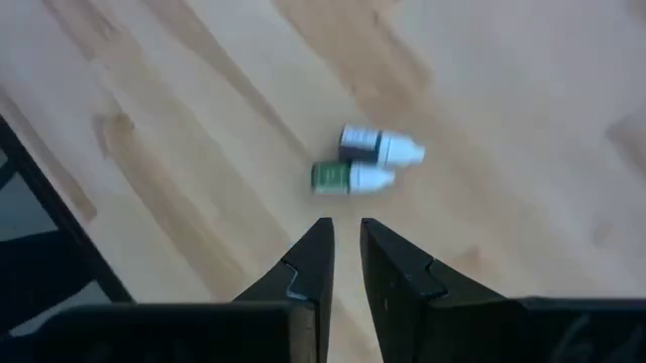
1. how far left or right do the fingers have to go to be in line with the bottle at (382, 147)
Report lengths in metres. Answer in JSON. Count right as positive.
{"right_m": 0.023}
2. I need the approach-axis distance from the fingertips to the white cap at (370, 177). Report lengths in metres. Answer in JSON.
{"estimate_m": 0.081}
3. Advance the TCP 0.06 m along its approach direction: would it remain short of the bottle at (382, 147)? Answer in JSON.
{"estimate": true}
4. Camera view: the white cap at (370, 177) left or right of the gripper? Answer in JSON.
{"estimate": "right"}
